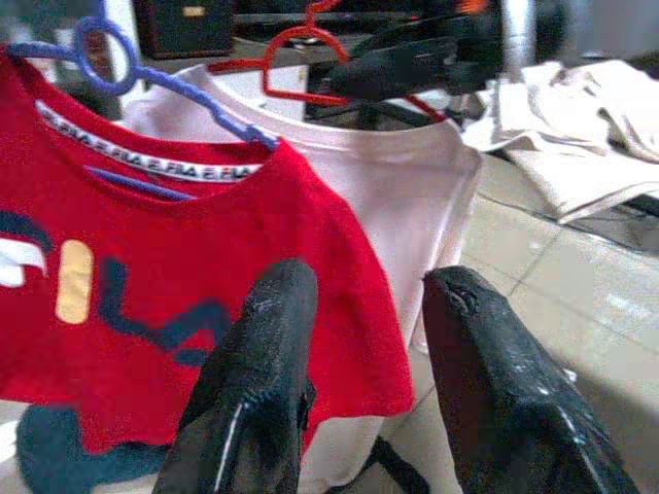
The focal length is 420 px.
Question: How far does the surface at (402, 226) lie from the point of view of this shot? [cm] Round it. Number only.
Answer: 38

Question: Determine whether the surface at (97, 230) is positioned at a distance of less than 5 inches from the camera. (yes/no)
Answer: no

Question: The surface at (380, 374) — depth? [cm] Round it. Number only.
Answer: 31

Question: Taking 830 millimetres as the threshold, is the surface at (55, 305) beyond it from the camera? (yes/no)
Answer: no

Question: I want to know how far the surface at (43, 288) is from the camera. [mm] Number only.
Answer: 347

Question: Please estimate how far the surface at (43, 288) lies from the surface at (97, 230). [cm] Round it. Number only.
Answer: 9

